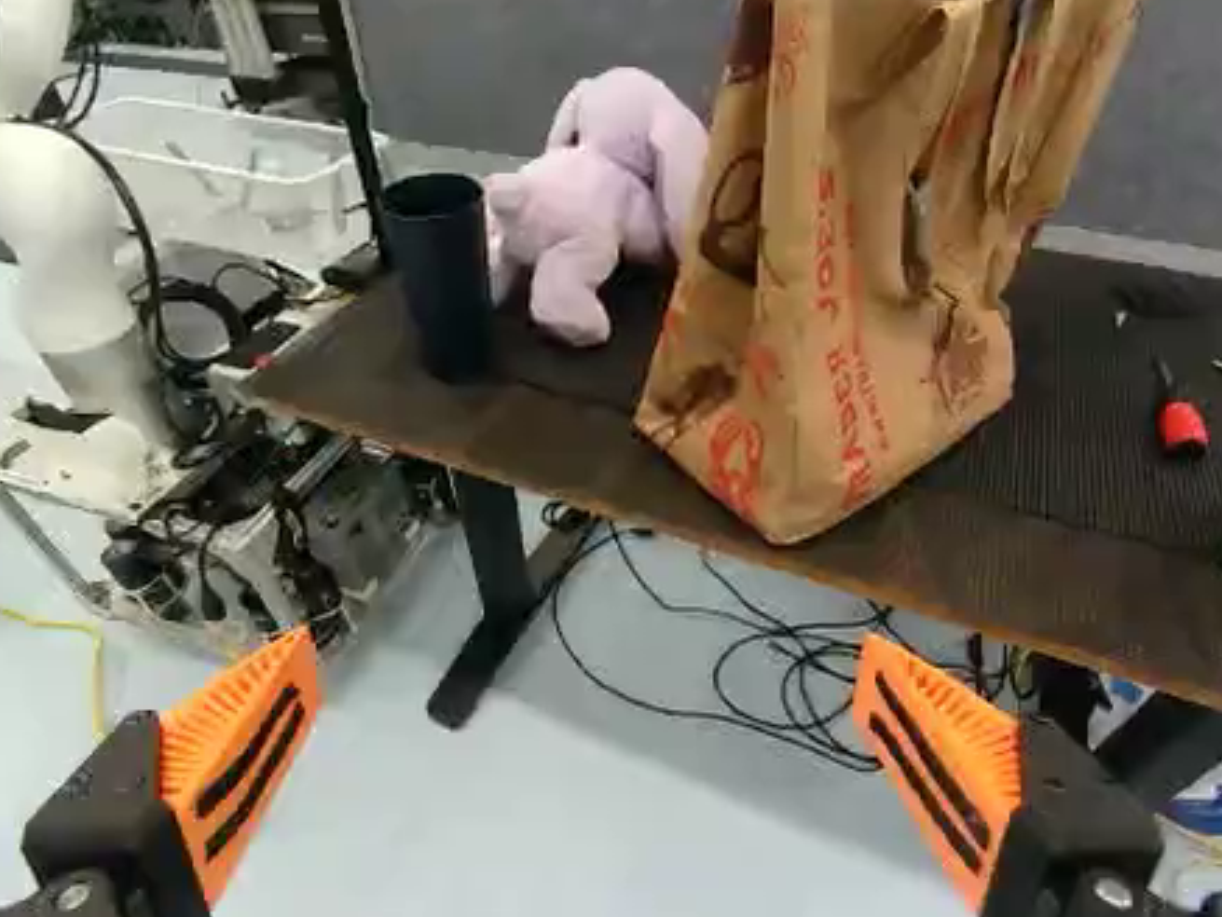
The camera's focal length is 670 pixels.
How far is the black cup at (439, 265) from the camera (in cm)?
58.1
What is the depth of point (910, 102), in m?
0.35
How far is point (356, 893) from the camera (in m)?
0.91
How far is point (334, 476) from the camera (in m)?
0.99
